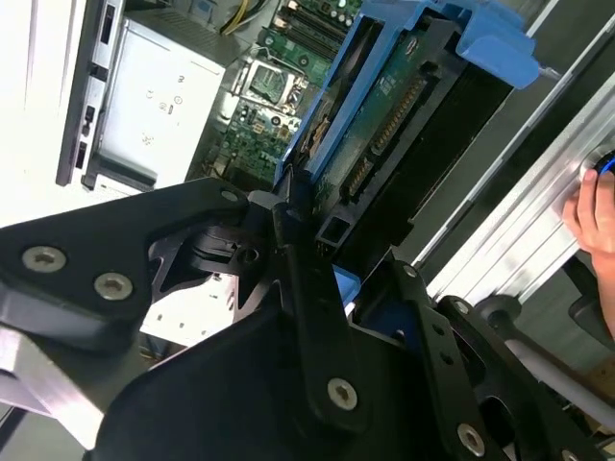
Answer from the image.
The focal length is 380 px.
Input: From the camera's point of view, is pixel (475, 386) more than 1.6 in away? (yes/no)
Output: yes
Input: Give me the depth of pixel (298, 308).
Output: about 3.1 in
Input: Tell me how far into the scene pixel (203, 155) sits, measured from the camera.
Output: about 16.2 in
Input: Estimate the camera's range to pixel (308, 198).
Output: about 5.3 in
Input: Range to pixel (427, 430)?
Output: about 2.8 in
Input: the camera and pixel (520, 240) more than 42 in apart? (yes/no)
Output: no
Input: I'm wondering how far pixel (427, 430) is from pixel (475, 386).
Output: about 1.4 in
